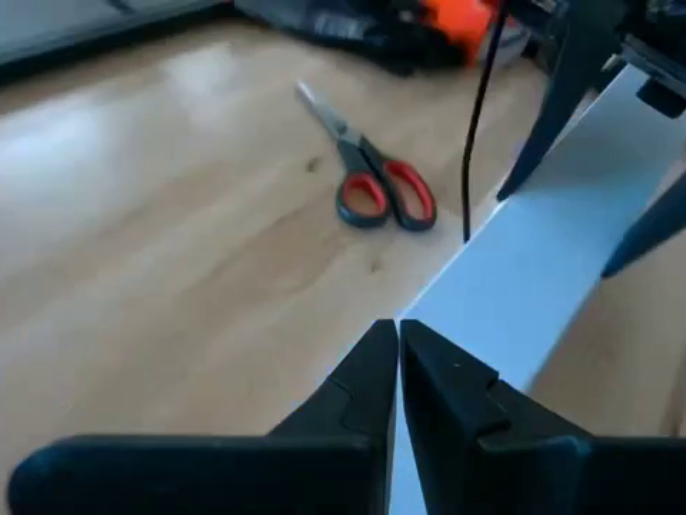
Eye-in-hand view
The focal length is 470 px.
Q: which way from the gripper is the white strip located at (502, 299) in the image, left or right?
A: right
Q: Horizontal direction for moving the scissors located at (379, 173) to the white strip located at (502, 299)? (left/right)
A: right
Q: For the white strip located at (502, 299) to reach the scissors located at (379, 173), which vertical direction in the image does it need to move?
A: up
